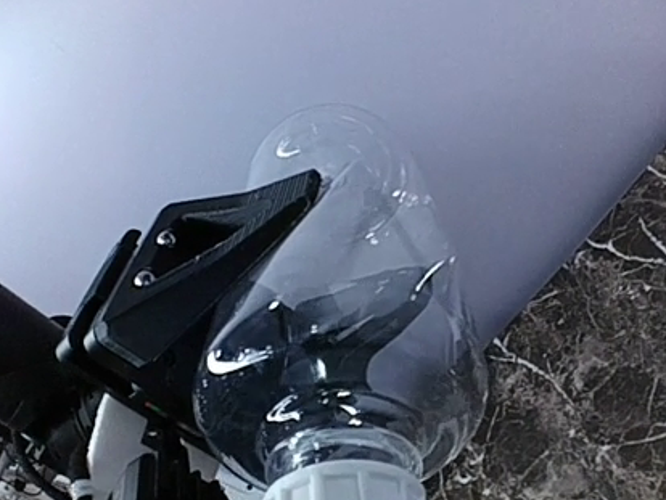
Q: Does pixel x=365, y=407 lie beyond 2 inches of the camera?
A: Yes.
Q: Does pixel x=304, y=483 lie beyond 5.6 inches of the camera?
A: No.
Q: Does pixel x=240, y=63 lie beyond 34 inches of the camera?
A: No.
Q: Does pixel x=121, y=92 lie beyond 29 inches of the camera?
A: No.
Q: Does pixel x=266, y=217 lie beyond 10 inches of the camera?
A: No.
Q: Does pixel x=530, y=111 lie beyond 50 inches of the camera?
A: No.
